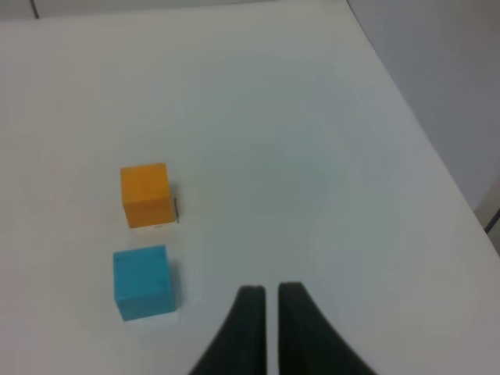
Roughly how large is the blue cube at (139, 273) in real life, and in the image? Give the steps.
Physical span ≈ 5.3 cm
Edge pixels: (136, 249), (147, 316)
Span in pixels = √((147 - 136)² + (316 - 249)²) = 68 px
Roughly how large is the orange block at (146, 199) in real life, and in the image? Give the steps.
Physical span ≈ 5.4 cm
Edge pixels: (141, 165), (151, 224)
Span in pixels = √((151 - 141)² + (224 - 165)²) = 60 px
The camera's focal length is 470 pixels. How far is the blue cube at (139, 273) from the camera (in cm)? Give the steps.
Depth = focal length × physical span / span in pixels = 470 × 5.3 / 68 = 36.6 cm
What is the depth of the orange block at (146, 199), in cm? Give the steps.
Depth = focal length × physical span / span in pixels = 470 × 5.4 / 60 = 42.3 cm
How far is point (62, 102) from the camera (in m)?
0.543
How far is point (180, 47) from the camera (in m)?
0.623
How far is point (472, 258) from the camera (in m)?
0.431
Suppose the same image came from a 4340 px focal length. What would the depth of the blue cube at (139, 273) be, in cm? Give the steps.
Depth = focal length × physical span / span in pixels = 4340 × 5.3 / 68 = 338.3 cm
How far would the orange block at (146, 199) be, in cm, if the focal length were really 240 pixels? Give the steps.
Depth = focal length × physical span / span in pixels = 240 × 5.4 / 60 = 21.6 cm
